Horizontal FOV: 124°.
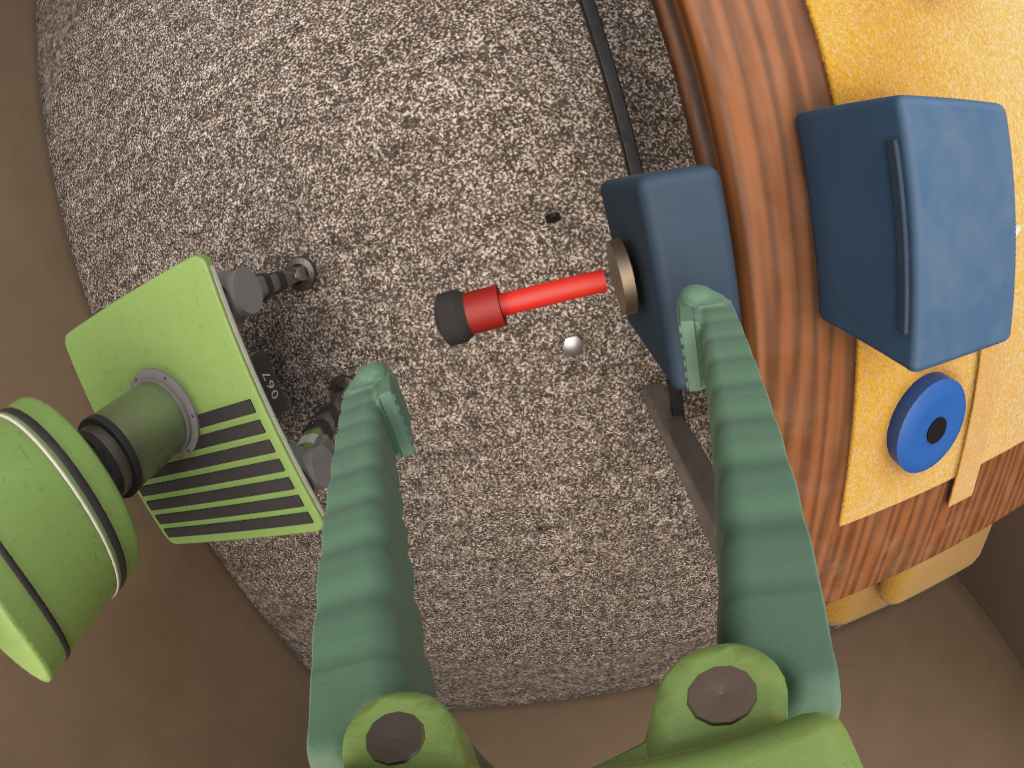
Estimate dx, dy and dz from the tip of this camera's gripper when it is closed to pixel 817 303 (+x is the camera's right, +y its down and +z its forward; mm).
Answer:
(285, -67, 158)

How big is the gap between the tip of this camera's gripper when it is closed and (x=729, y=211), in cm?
28.0

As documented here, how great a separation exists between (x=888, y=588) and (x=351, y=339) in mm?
1998

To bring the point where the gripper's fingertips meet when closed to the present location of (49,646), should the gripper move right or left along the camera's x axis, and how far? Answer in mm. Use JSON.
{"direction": "left", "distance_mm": 578}

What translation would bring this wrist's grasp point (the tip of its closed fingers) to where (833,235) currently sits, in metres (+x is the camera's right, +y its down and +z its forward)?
(0.263, -0.116, 0.094)

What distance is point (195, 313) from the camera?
2.278 ft

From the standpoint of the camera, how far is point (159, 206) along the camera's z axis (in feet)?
3.599

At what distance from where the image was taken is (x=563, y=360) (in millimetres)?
1254

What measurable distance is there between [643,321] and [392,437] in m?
0.202

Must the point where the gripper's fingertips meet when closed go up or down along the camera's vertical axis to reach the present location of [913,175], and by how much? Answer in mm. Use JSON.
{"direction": "up", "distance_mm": 124}

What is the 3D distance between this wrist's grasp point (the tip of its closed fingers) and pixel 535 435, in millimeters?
1127

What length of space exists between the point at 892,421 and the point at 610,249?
0.420 m

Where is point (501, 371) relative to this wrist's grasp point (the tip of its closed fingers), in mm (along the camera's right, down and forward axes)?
(-41, -22, 1040)

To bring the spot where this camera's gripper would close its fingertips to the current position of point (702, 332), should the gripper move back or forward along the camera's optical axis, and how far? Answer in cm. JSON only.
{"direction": "back", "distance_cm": 5.6}

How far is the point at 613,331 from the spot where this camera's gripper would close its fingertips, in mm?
1023

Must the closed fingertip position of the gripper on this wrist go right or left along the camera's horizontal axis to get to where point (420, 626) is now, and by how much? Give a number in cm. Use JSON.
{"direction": "left", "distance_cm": 3.6}

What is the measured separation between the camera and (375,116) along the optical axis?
1.015m

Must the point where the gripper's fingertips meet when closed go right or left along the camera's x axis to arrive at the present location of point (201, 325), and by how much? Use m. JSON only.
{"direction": "left", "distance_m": 0.559}

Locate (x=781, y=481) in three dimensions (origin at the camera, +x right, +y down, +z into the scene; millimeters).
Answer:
(56, 20, 86)

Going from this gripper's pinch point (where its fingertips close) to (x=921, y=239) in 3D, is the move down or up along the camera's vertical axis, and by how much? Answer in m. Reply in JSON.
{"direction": "up", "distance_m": 0.085}
